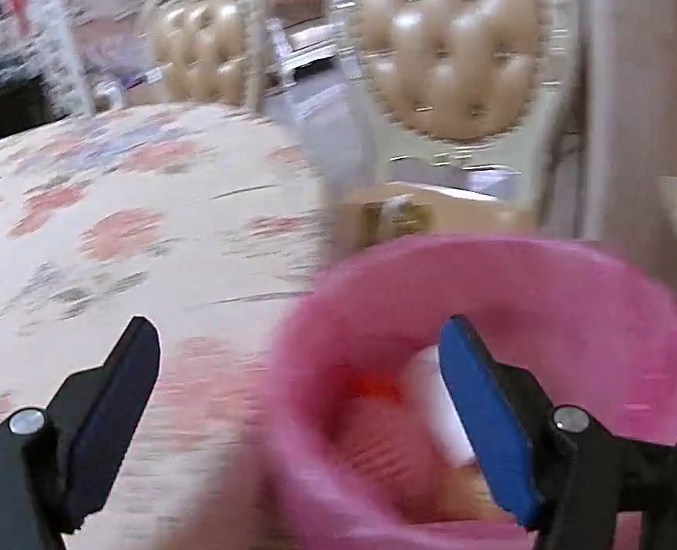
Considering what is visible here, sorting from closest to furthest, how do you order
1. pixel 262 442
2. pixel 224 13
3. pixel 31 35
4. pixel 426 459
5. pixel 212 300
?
pixel 262 442 < pixel 426 459 < pixel 212 300 < pixel 224 13 < pixel 31 35

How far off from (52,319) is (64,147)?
23.34 inches

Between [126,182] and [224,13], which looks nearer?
[126,182]

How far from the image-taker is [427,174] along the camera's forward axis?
3.422ft

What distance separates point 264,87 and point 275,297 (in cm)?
111.3

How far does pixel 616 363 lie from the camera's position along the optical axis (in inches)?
10.51

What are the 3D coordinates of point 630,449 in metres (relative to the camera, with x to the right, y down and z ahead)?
(0.056, 0.036, 0.077)

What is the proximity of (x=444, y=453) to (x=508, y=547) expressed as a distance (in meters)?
0.137

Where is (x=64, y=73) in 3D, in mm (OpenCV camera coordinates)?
(-1544, -1098, 2246)

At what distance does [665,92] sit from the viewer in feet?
0.972

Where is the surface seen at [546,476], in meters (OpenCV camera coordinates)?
(0.036, 0.036, 0.074)

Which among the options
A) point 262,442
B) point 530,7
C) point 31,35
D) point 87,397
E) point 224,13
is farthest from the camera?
point 31,35

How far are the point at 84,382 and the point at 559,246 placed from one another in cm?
30.0

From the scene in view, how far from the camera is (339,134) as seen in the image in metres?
3.060

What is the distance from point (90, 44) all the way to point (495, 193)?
3.152 m

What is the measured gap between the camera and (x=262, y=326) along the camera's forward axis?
1.010 feet

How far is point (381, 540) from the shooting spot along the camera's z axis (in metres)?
0.161

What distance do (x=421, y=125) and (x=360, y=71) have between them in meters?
0.178

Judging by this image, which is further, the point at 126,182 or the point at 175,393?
the point at 126,182

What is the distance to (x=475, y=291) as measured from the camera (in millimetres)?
336

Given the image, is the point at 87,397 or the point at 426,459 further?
the point at 426,459

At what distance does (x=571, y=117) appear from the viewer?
2.702 ft

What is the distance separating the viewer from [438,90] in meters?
0.902
